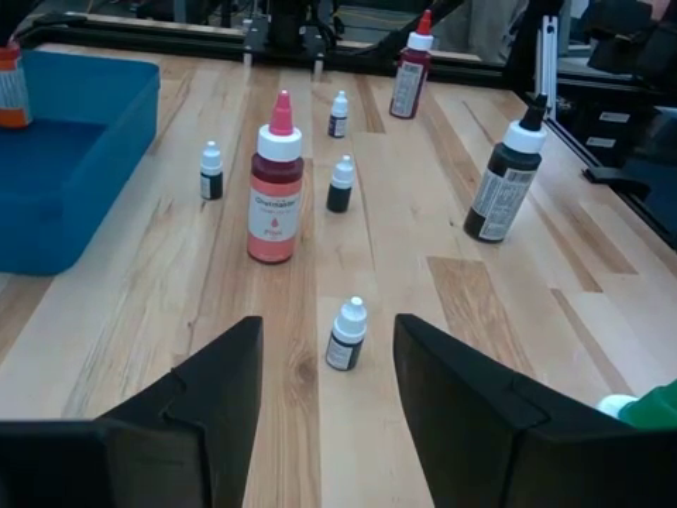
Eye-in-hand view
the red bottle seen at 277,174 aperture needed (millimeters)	32
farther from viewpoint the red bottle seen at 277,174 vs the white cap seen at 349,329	red bottle
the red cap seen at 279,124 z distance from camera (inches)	11
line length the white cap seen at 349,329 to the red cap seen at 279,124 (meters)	0.13
